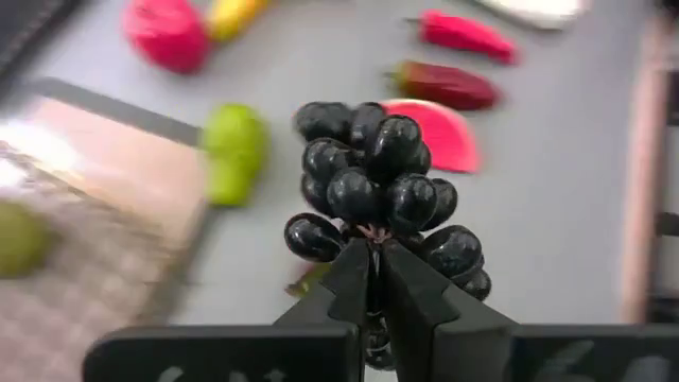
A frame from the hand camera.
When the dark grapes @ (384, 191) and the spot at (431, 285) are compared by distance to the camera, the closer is the spot at (431, 285).
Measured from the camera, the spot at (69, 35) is 17.2 inches away.
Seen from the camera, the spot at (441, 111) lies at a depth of 14.7 inches.
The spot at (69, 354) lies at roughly 12.3 inches from the camera.
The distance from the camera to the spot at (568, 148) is 15.2 inches.
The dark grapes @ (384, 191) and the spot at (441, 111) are 11.3 inches apart.
